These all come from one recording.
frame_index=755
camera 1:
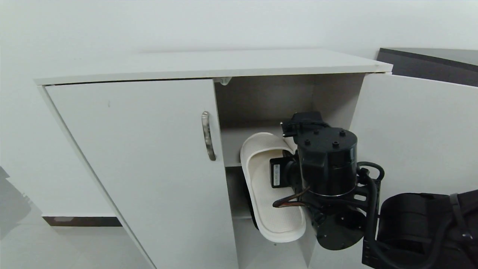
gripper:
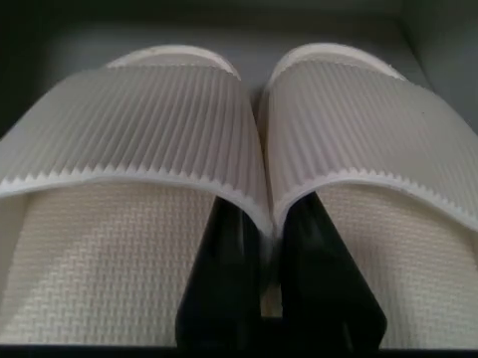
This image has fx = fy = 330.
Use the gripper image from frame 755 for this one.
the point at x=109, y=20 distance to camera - 0.311 meters
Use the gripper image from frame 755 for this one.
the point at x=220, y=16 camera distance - 0.312 meters
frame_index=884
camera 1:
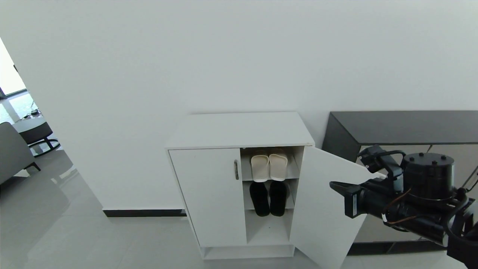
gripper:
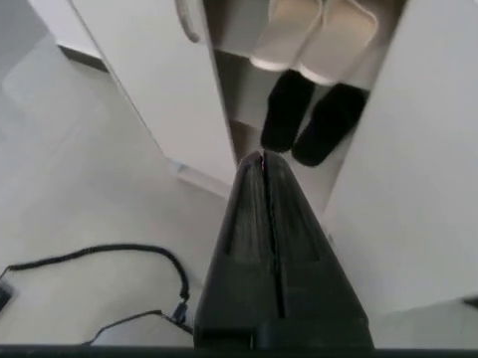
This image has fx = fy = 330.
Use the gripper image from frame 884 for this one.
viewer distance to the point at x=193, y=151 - 0.968 meters
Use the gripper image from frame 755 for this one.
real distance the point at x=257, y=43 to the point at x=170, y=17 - 0.088 meters
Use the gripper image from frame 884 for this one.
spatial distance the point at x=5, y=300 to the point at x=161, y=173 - 0.696 meters
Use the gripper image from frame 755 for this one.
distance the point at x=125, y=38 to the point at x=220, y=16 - 0.097 meters
